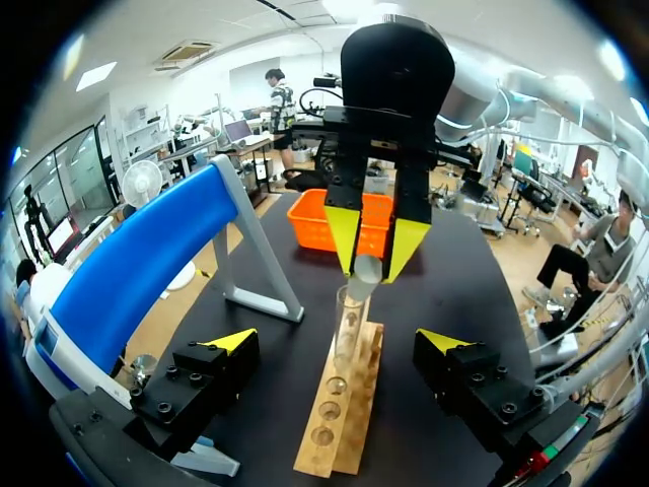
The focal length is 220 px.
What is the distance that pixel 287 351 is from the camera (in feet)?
1.024

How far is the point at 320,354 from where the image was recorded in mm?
310

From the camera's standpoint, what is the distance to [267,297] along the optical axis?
37.7 cm

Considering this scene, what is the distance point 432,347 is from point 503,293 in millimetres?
472

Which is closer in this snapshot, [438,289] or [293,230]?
[438,289]

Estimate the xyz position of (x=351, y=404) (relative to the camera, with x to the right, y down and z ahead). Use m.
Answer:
(0.022, 0.199, 0.235)

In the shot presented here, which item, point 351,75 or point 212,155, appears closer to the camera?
point 351,75

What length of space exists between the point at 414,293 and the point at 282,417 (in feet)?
1.058

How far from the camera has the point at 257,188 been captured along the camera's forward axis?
246.1 cm

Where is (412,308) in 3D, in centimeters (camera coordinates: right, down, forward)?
(14.4, 10.2, 37.4)

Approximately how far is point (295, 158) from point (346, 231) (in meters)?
3.794

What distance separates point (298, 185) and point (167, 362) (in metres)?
1.666

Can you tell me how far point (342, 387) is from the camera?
7.79 inches

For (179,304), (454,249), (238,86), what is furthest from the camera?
(238,86)

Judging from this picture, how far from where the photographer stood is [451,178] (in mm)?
3253

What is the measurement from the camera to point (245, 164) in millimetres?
2592

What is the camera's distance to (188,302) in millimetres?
1311

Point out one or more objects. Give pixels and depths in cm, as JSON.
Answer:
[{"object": "curved blue stand", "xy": [152, 255], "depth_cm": 13.2}]
